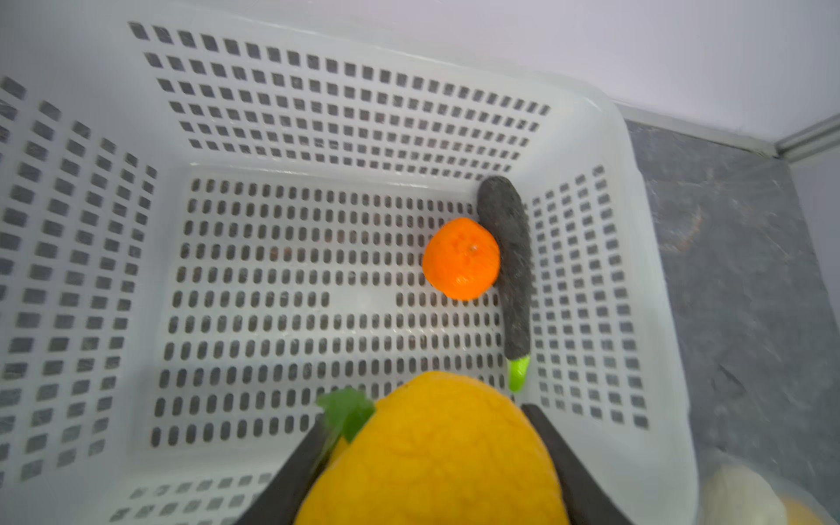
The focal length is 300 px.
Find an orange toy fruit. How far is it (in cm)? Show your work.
Pixel: (462, 250)
Endpoints: (439, 290), (486, 229)
Size in pixels = √((486 − 439)² + (290 − 229)²) = 77 px
Physical size ≈ 5.6 cm
Distance from the camera = focal length × physical size ÷ size in pixels = 300 × 5.6 ÷ 77 = 21.8 cm
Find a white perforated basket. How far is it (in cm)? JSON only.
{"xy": [240, 162], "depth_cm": 22.3}
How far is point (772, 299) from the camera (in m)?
0.368
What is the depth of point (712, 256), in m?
0.356
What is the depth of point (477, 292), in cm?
22.1
